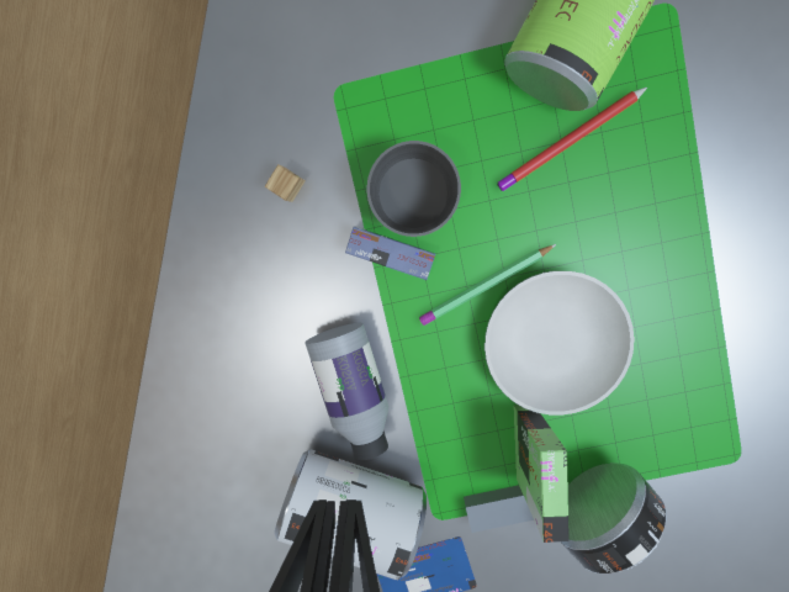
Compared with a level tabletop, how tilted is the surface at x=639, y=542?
12 degrees
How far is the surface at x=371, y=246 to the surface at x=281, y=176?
9 centimeters
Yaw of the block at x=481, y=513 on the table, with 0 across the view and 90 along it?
14 degrees
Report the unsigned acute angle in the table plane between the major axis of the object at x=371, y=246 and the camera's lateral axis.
18 degrees
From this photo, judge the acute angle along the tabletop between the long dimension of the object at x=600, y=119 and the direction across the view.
34 degrees
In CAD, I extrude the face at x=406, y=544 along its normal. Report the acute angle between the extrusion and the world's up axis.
17 degrees
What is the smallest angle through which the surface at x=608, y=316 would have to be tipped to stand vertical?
49 degrees
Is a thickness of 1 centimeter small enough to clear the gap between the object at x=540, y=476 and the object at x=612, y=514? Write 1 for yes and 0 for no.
1
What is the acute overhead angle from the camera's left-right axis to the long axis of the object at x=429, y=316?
31 degrees
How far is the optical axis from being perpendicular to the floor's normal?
82 degrees
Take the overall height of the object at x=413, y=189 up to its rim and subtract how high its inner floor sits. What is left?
5 centimeters
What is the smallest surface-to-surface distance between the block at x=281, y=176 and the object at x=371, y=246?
6 centimeters
